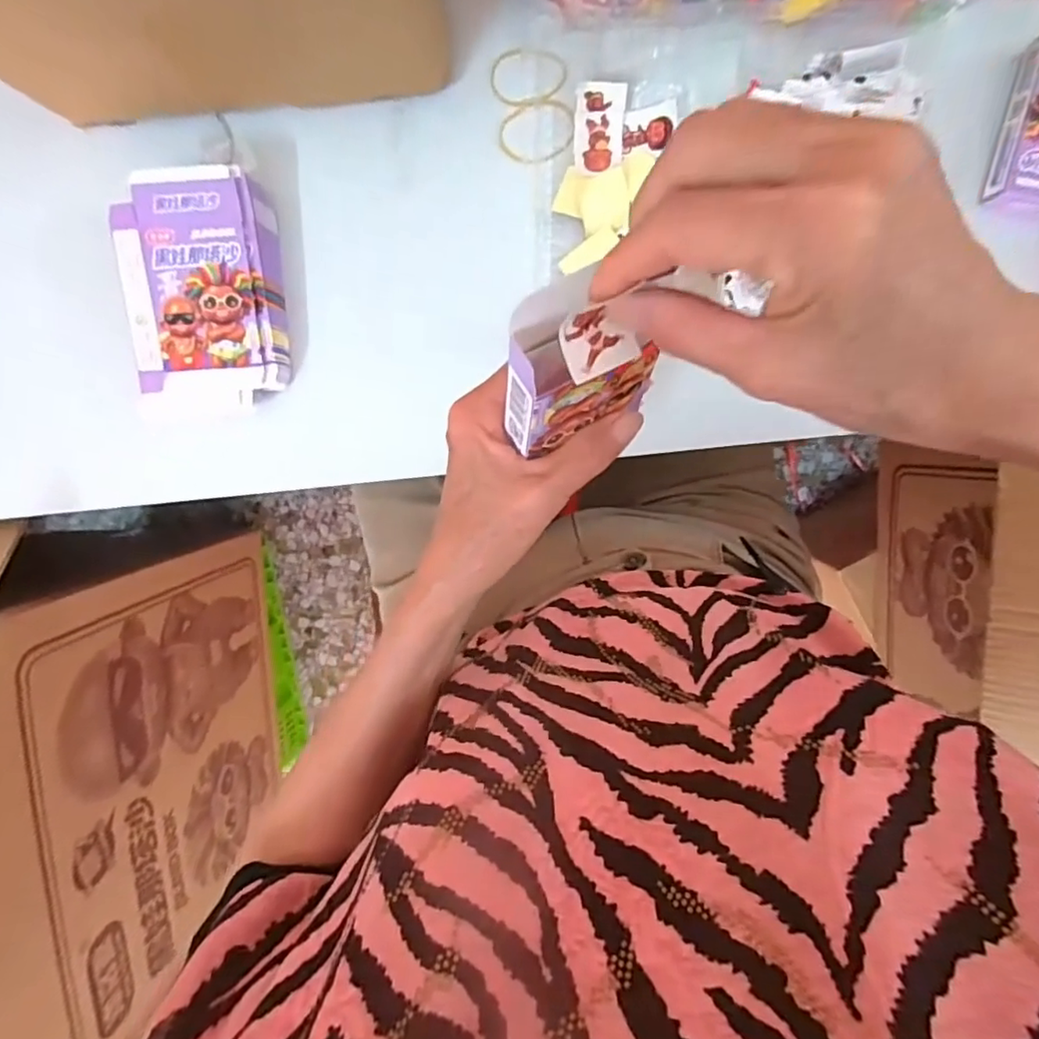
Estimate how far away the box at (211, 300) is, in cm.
39.6
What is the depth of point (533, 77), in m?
0.38
